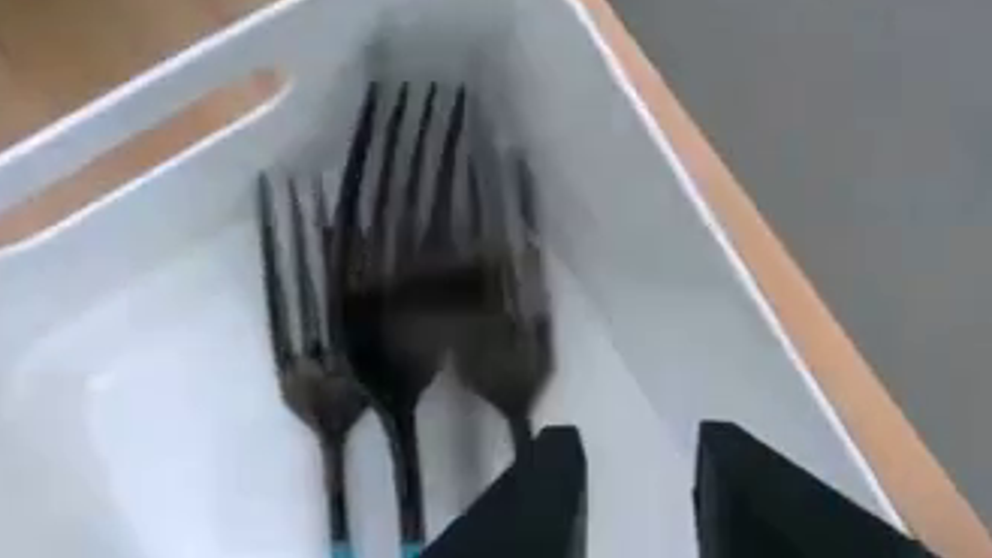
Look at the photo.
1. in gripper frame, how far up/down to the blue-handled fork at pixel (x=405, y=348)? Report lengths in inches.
It's 1.2 inches down.
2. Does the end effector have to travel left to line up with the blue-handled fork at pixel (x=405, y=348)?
Yep
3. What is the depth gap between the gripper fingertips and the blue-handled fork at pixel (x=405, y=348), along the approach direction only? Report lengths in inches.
About 3.8 inches, forward only.
